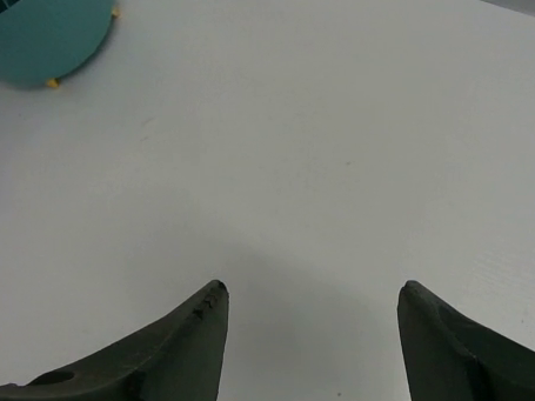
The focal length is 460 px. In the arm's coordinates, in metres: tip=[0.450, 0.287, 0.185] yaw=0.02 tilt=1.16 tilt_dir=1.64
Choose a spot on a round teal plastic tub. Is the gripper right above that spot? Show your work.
Round teal plastic tub: at (26, 12)
Where the gripper would land: (348, 337)
Gap right in the image: about -0.223 m
Gap up in the image: about 0.230 m
Image right, in the arm's axes = (cos(yaw), sin(yaw)) = (cos(0.02), sin(0.02)) = (1.000, 0.020)
Image up, in the arm's axes = (-sin(yaw), cos(yaw)) = (-0.020, 1.000)
Move = gap right * image right + gap up * image up = -0.223 * (1.000, 0.020) + 0.230 * (-0.020, 1.000) = (-0.228, 0.226) m
Target = tip + move = (0.450, 0.287) + (-0.228, 0.226) = (0.222, 0.513) m
Distance to move = sqrt((-0.228)^2 + 0.226^2) = 0.321 m
Lined up (within 0.02 m)? 0.321 >= 0.02, so no
